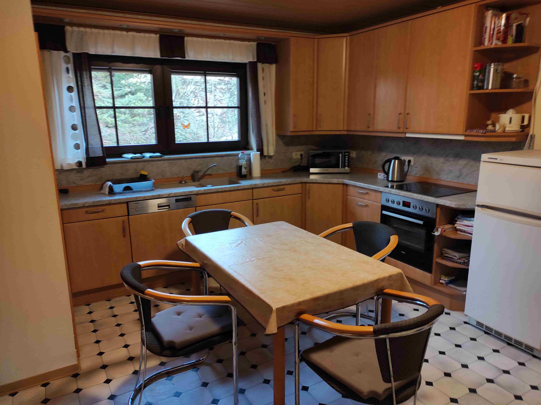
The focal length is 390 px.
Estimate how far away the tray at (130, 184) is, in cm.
361.4
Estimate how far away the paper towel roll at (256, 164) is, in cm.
438.3
